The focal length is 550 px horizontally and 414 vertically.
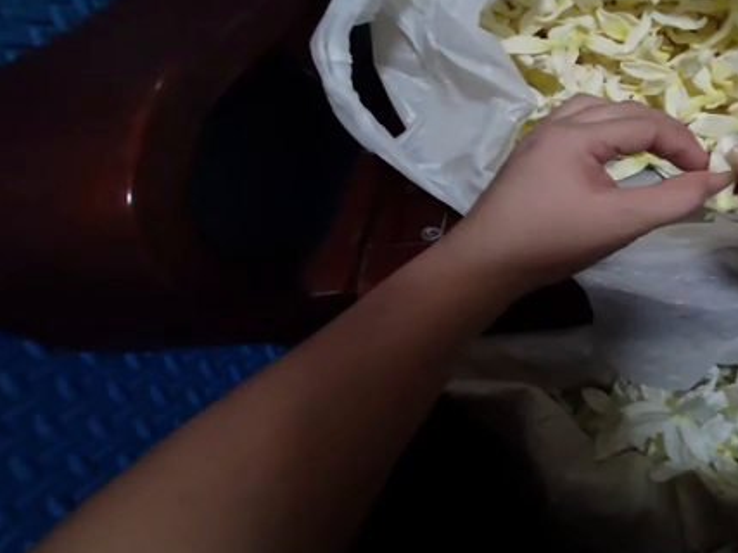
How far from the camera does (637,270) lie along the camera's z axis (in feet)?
1.268

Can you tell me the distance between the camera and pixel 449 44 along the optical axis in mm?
348

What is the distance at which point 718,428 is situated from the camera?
0.420 metres

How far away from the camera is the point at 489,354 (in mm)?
541

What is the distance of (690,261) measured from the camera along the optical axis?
362 millimetres

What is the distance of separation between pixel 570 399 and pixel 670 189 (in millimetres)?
431

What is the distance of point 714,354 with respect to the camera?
1.311 feet

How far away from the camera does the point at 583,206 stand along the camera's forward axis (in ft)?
0.647

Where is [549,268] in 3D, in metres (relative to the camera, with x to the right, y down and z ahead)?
(0.066, -0.002, 0.215)

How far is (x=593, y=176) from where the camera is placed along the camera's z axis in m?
0.205

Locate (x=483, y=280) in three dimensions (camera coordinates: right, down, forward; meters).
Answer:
(0.041, 0.003, 0.222)

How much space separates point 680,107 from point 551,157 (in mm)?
301

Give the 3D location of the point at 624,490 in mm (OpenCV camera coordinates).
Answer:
(197, 237, 443)

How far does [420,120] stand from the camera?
46.0 centimetres
